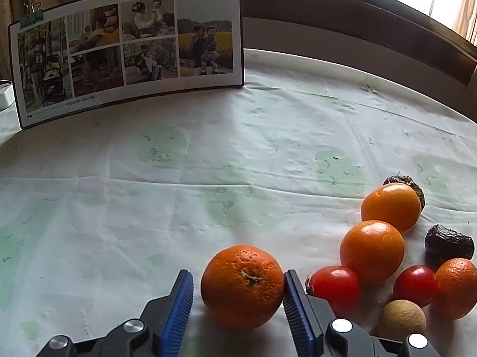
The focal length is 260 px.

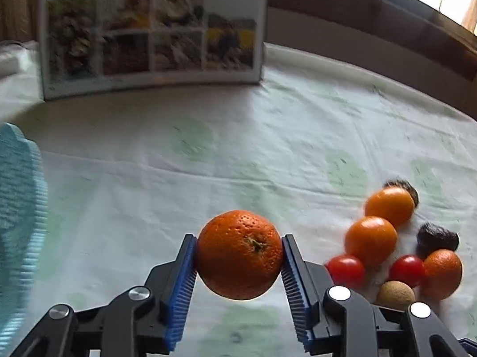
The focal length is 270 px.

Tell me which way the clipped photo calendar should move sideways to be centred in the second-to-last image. right
